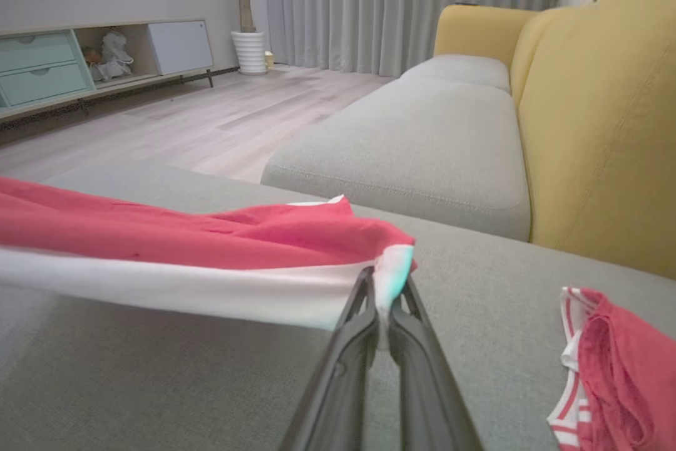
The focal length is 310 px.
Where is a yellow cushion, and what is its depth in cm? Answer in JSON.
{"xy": [651, 102], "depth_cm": 35.6}
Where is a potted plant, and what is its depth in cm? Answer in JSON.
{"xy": [247, 39], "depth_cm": 291.9}
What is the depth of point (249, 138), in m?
1.66
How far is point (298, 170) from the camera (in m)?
0.62
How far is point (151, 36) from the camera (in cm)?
197.8
